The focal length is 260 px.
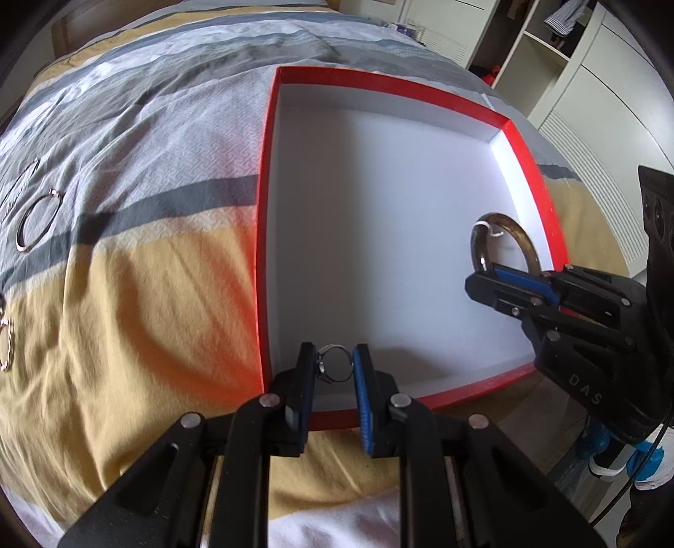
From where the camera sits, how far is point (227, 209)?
0.445ft

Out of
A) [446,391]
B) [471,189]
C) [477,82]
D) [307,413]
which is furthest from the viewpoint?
[477,82]

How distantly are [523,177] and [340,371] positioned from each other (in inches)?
8.60

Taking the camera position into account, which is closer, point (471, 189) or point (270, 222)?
point (270, 222)

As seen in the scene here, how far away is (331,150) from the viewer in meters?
0.163

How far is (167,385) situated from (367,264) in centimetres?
11.6

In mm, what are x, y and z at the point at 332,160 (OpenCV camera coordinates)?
(-1, -83, 161)

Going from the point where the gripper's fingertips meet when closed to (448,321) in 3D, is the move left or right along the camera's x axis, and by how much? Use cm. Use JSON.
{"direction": "right", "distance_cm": 6.5}

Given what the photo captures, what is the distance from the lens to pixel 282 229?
0.139m

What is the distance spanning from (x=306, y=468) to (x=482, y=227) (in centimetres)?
17.0

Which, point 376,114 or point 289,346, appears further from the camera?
point 376,114

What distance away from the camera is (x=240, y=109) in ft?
0.579

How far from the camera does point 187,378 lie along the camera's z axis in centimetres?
9.4

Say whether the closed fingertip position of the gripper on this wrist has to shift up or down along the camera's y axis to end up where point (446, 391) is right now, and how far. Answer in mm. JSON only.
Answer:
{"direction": "down", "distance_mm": 21}

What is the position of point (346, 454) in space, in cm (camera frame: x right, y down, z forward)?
(0.6, 7.5, 9.6)

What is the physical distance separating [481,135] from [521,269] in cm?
13.7

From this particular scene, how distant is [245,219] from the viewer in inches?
5.34

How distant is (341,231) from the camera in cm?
14.4

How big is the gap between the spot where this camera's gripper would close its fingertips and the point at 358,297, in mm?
31

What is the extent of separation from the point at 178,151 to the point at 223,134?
37mm

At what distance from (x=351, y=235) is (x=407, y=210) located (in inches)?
1.74

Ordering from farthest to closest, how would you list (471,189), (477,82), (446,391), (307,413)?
1. (477,82)
2. (471,189)
3. (446,391)
4. (307,413)

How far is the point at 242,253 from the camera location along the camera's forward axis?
12.8cm

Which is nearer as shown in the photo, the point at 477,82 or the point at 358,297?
the point at 358,297

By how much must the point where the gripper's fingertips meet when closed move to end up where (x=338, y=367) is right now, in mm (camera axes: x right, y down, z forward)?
(3, 5, -12)

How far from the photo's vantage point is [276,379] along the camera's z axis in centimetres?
9.4

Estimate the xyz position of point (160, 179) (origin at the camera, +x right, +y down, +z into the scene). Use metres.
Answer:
(-0.118, -0.071, 0.137)
